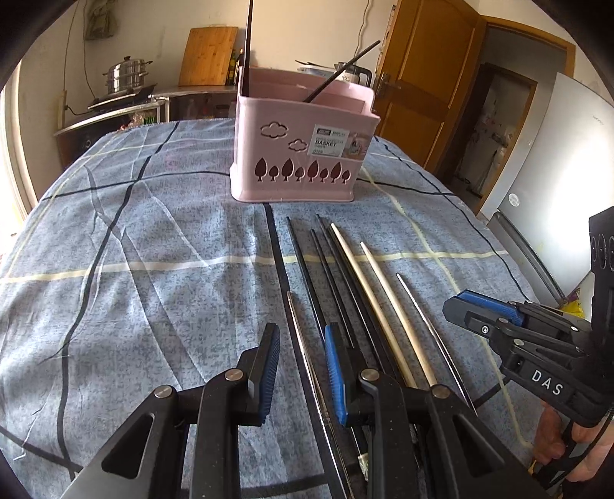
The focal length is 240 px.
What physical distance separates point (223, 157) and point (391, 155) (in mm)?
380

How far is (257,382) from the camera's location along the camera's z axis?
7.4 cm

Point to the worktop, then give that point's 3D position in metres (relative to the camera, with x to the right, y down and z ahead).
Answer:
[153, 268], at (-0.115, 0.000, 0.153)

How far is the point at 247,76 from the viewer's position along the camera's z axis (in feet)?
0.552

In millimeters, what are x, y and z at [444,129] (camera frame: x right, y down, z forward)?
(1072, -1058, 1327)

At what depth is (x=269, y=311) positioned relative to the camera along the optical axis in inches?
6.03

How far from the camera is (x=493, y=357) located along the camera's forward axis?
0.511 feet

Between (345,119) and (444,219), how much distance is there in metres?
0.213

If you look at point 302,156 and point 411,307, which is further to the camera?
point 302,156

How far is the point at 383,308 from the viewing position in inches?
6.87

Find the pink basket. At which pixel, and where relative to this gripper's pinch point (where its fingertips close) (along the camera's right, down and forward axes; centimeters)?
(299,153), offset (-0.4, -14.9, 8.6)

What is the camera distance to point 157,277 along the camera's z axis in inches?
5.89

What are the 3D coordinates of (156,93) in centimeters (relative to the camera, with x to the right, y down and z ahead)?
(-73.8, -87.5, 75.3)

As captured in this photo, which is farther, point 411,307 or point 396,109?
point 396,109

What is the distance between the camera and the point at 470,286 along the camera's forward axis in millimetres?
215

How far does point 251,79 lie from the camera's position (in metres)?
0.201

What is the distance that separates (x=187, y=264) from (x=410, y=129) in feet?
5.598

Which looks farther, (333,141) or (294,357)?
(333,141)

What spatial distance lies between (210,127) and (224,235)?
1.178 ft

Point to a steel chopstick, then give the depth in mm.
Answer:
(307, 357), 137 mm
